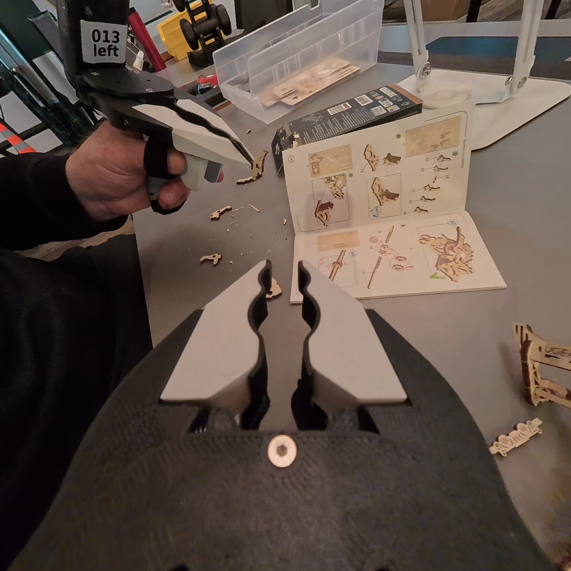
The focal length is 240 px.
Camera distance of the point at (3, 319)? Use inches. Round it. around 7 in
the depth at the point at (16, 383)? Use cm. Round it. around 16 cm
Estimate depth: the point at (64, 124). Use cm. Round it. around 153 cm
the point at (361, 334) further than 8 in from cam no
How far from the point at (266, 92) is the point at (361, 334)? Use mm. around 511 mm
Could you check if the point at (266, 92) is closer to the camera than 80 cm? yes
